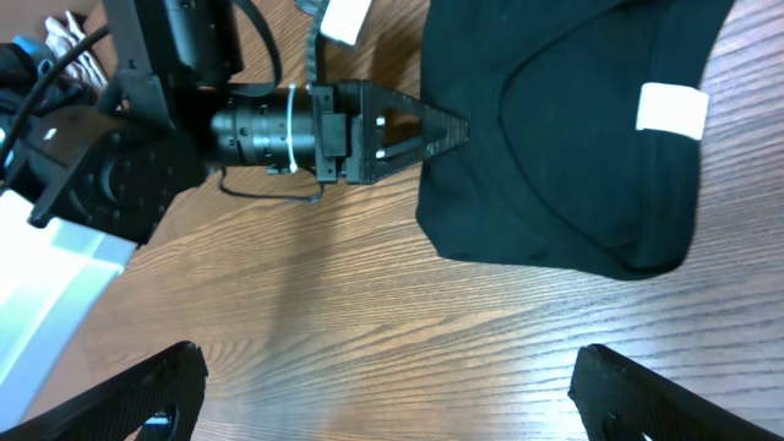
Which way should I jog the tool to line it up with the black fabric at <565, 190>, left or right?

Right.

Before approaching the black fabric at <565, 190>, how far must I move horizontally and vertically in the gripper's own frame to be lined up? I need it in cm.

Right: 12.1 cm and down: 2.5 cm.

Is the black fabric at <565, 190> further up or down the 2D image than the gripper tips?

Up.

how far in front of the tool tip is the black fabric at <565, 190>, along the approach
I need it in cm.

About 18.7 cm.

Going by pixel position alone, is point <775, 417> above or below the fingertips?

Below.

